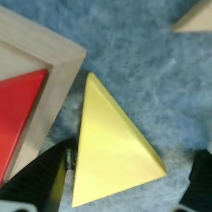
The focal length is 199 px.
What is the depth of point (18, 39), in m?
0.075
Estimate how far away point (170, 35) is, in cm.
7.6
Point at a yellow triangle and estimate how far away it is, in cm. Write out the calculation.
Pixel: (109, 146)
Edges: (78, 139), (152, 147)
Size in the image = √((152 − 78)² + (147 − 139)²) = 74 px
Actual size ≈ 3.9 cm
Depth = focal length × actual size / size in the image = 199 × 3.9 / 74 = 10.5 cm
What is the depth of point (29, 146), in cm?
10.7
